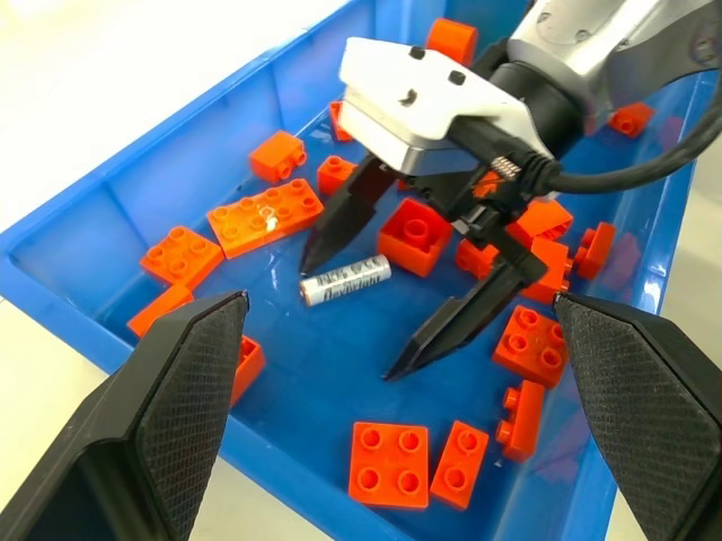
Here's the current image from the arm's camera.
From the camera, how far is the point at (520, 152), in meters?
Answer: Its depth is about 0.122 meters.
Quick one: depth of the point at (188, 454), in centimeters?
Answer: It's roughly 6.9 centimeters from the lens.
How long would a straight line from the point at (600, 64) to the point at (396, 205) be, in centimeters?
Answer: Around 13.0 centimeters, point to point.
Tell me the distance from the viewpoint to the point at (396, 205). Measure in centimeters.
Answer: Estimated at 26.4 centimeters.
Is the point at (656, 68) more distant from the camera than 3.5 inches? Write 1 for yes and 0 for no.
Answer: 1
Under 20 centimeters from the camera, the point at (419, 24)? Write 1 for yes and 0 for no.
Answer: 0
